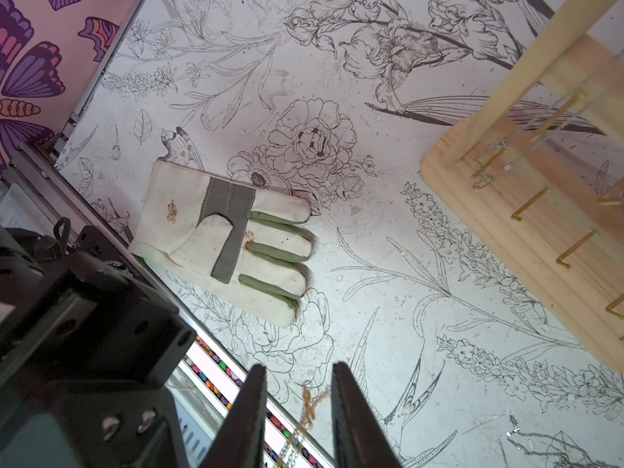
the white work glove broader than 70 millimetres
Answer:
yes
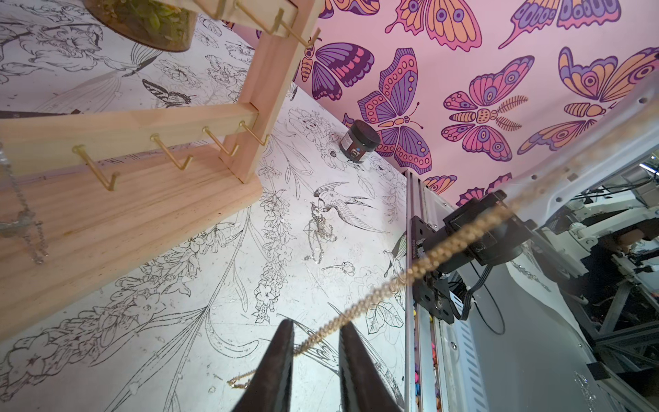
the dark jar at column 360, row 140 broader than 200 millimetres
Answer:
no
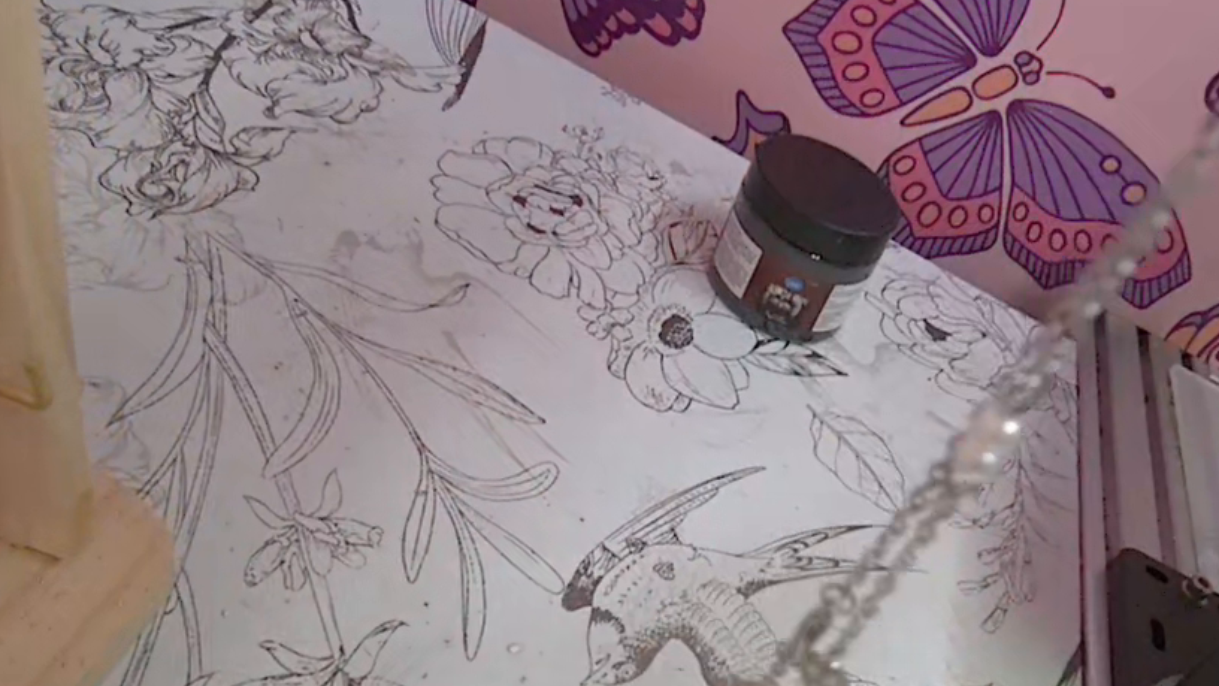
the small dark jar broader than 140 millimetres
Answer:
no
